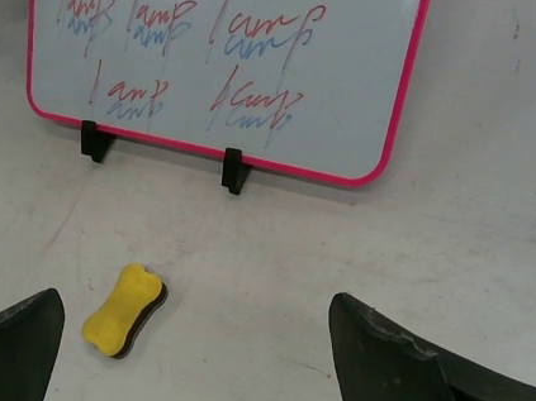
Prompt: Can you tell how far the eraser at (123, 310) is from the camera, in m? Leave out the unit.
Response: 0.384

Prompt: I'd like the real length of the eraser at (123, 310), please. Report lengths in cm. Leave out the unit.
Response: 7.2

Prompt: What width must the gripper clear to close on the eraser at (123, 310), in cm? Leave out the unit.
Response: 3.6

